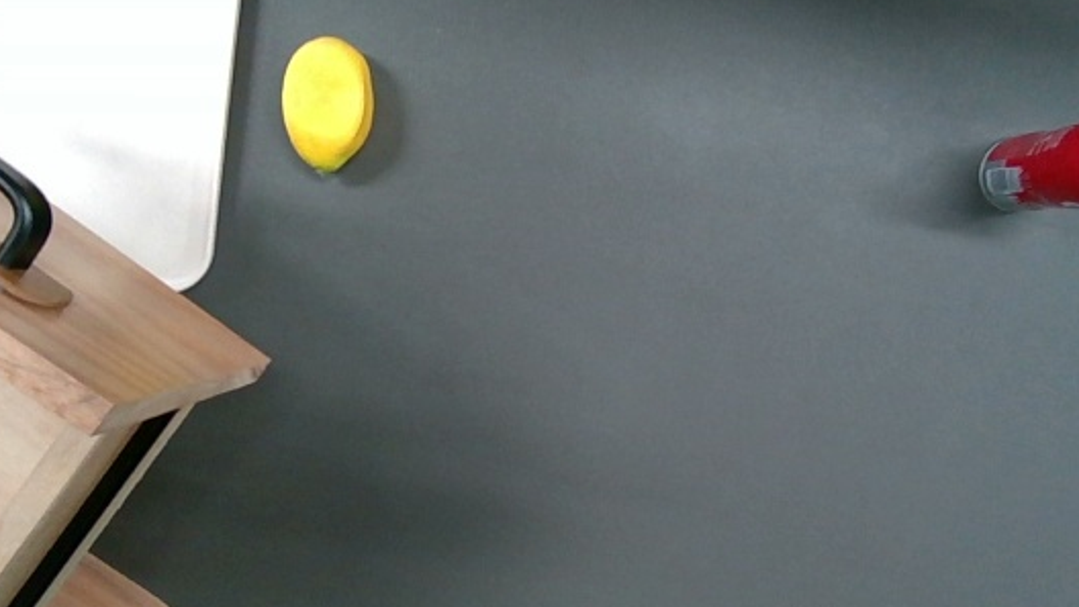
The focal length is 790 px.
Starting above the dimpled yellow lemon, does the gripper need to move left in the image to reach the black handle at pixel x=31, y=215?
yes
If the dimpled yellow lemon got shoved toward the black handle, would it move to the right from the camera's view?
no
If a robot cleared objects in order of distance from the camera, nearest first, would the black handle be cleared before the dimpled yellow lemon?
yes
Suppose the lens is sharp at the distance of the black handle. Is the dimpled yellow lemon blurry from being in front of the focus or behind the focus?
behind the focus
